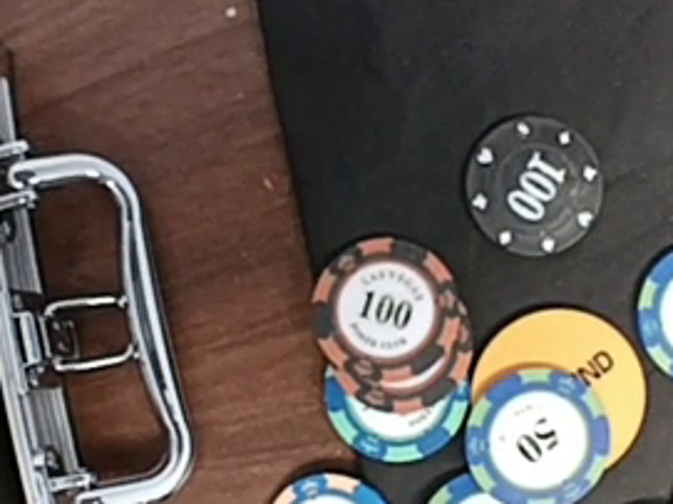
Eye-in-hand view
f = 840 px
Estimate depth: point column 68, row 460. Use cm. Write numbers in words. twenty-three centimetres
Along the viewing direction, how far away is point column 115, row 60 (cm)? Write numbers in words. twenty-five centimetres
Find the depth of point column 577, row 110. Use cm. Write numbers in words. twenty-three centimetres
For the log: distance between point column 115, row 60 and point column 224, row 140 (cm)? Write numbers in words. five centimetres
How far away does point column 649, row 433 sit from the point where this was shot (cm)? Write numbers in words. twenty-two centimetres
